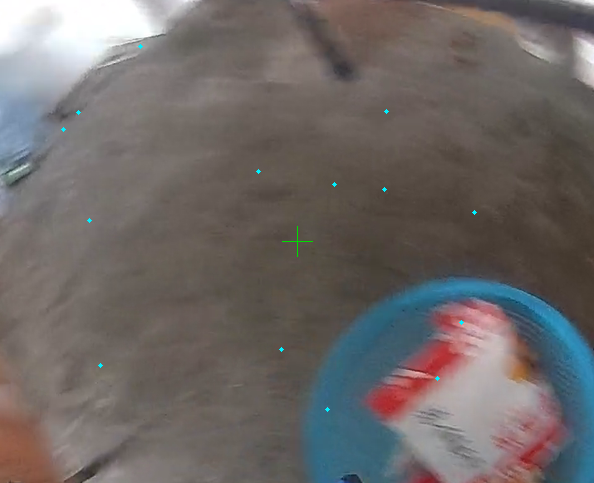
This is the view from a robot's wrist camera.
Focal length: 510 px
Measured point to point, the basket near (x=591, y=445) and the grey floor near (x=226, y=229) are 76.1 cm apart.
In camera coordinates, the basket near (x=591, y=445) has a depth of 33.2 cm.
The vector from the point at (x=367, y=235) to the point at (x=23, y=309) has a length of 84.7 cm.
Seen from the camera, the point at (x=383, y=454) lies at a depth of 50.2 cm.
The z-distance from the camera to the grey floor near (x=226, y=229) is 97.4 cm.
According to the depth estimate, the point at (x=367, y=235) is 82.6 cm from the camera.
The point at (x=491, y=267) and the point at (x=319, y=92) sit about 60.4 cm from each other.
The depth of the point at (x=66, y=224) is 125.8 cm.
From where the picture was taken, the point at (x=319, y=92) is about 113.1 cm away.
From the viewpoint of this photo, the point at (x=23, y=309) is 111.7 cm away.
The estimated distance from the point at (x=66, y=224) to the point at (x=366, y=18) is 96.5 cm.
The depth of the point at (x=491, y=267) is 70.0 cm.
